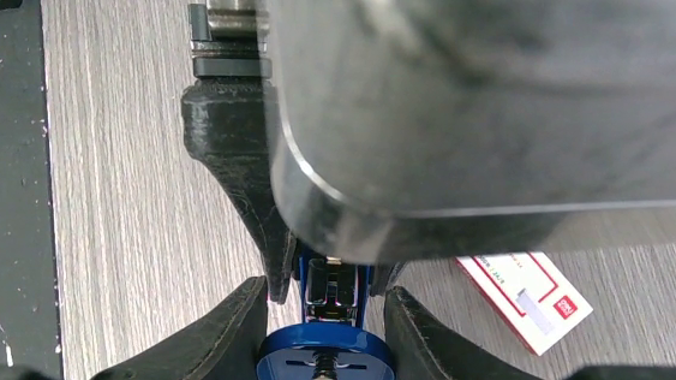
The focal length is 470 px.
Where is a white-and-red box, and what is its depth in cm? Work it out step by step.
Position in the image: (528, 291)
Endpoints: (496, 308), (551, 263)
Size in pixels = √((551 - 496)² + (308 - 263)²) = 71 px
Real size ≈ 3.8 cm
Distance from the camera = focal length × real size / size in pixels = 470 × 3.8 / 71 = 25.2 cm
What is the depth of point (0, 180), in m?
0.29
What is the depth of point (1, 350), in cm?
27.3
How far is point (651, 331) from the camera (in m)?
0.25
